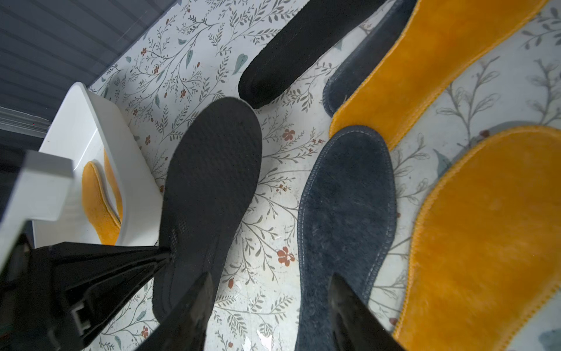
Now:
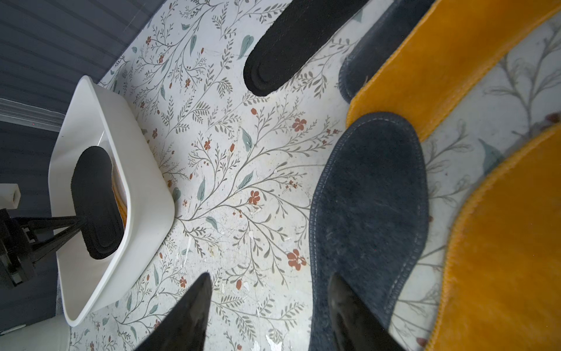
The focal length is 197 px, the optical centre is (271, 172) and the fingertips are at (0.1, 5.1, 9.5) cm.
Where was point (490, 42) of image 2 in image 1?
[438, 73]
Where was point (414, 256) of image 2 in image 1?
[386, 247]
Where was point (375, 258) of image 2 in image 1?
[354, 250]
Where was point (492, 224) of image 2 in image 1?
[444, 217]
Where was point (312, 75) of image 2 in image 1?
[300, 92]
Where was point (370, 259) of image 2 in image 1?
[350, 251]
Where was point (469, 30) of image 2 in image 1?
[423, 63]
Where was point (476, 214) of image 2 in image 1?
[432, 209]
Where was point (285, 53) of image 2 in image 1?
[277, 71]
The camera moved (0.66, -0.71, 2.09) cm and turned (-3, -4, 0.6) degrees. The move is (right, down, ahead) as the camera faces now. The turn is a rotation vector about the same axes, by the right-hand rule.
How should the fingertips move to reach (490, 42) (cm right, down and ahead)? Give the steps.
Same point in image 1: (438, 73)
Lens distortion: small
With the camera's turn undone = (438, 73) rotated by (3, 4, -0.6) degrees = (468, 50)
Parallax in x = 468 − 490 = -22 px
Pixels from centre = 468 − 271 = 197 px
Depth = (focal length × move right − pixels from centre × move ahead) ÷ parallax = (197 × 0.66 − 197 × 2.09) ÷ (-22) = (130.02 − 411.73) ÷ (-22) = -281.71 ÷ (-22) = 12.8 cm
Right of the camera ≈ 14.3 cm
Down from the camera ≈ -7.9 cm
From the fingertips = (right, down, depth) − fingertips = (14.3, -7.9, 12.8) − (0.1, 5.1, 9.5) = (14.2, -13.0, 3.3) cm
Between the fingers? no
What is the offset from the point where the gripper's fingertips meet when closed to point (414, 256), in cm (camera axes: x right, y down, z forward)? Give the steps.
Same point in image 1: (386, 247)
Lens distortion: small
With the camera's turn undone = (386, 247) rotated by (3, 4, -0.6) degrees = (404, 237)
Parallax in y = 237 − 256 = -19 px
Pixels from centre = 237 − 172 = 65 px
Depth = (focal length × move down − pixels from centre × move ahead) ÷ parallax = (197 × (-0.71) − 65 × 2.09) ÷ (-19) = (-139.87 − 135.85) ÷ (-19) = -275.72 ÷ (-19) = 14.5 cm
Right of the camera ≈ 10.5 cm
Down from the camera ≈ 5.8 cm
From the fingertips = (right, down, depth) − fingertips = (10.5, 5.8, 14.5) − (0.1, 5.1, 9.5) = (10.4, 0.7, 5.0) cm
Between the fingers? no
